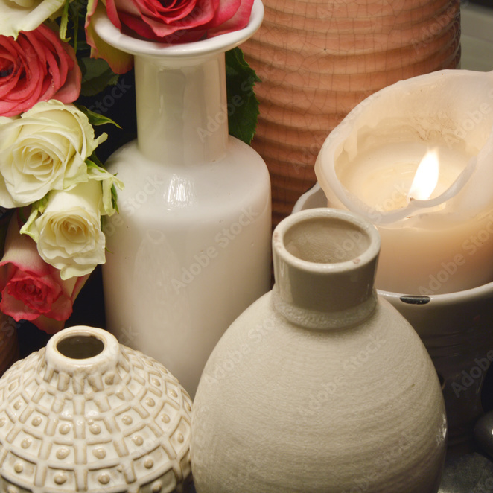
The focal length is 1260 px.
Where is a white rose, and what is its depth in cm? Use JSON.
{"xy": [39, 153], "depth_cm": 45.4}
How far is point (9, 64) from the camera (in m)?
0.462
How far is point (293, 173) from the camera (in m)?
0.525
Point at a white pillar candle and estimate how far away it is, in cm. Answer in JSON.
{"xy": [446, 182], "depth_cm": 50.6}
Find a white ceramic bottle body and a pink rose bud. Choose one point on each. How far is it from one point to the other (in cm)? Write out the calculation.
White ceramic bottle body: at (186, 217), depth ≈ 46.2 cm
Pink rose bud: at (0, 70), depth ≈ 46.1 cm
Offset in the image plane ≈ 8.6 cm
Depth offset = 46.2 - 46.1 = 0.1 cm
Total distance = √(offset in the image plane² + depth offset²) = √(8.6² + 0.1²) = 8.6 cm
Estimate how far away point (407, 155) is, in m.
0.513
